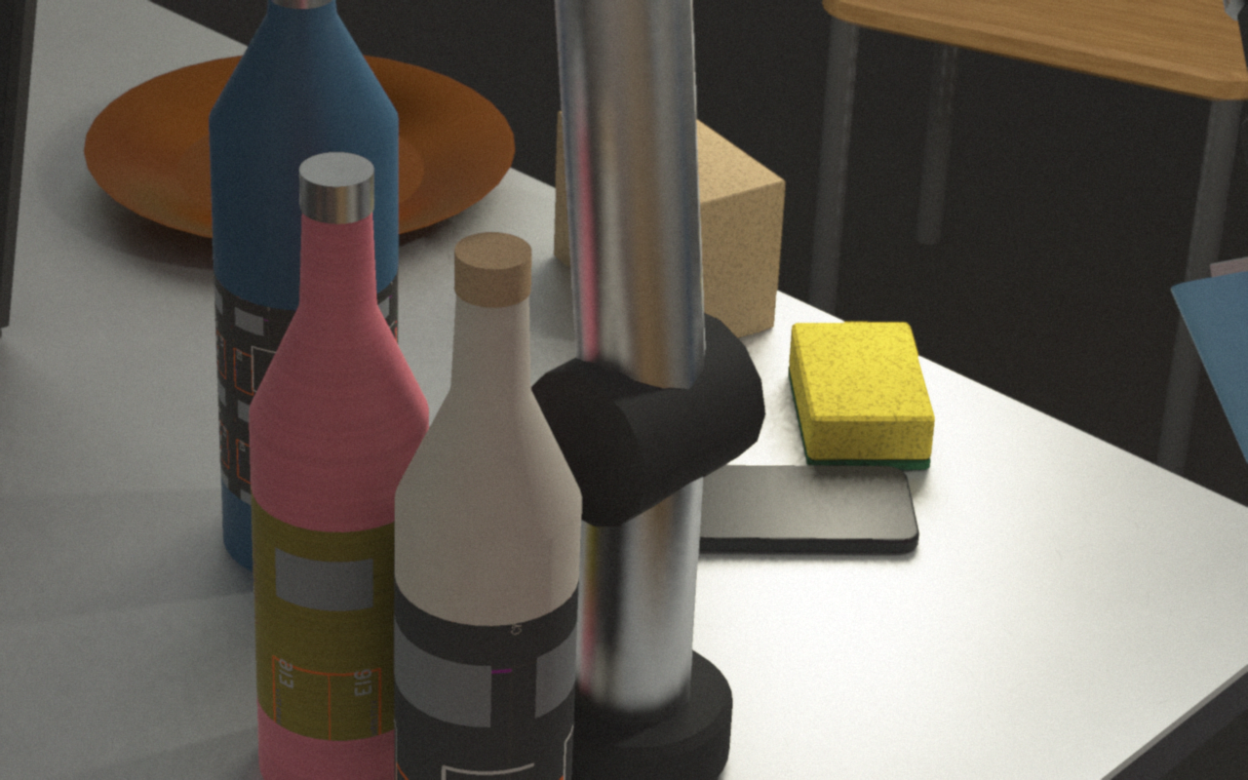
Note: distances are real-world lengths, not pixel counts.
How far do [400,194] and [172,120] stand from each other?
165 millimetres

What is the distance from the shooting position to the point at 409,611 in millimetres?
1255

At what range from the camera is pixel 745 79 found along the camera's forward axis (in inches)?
152.65

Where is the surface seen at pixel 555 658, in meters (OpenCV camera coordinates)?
(-0.028, 0.110, 1.265)

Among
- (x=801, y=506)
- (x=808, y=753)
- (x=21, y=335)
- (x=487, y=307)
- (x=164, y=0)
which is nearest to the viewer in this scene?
(x=487, y=307)

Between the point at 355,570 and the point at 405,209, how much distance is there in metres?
0.568

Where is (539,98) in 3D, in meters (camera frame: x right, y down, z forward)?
(-0.104, -0.359, 3.807)

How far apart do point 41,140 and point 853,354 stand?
0.562m

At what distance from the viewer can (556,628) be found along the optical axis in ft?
4.123

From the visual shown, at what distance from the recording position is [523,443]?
121.9cm

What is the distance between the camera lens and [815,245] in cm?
313.5

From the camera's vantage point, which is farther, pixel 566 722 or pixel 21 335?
pixel 21 335

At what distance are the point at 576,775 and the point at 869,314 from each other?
2.046 m

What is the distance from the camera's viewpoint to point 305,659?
52.32 inches

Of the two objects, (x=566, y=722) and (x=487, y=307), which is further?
(x=566, y=722)

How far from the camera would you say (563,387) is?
1.291 metres

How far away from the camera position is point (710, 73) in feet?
12.756
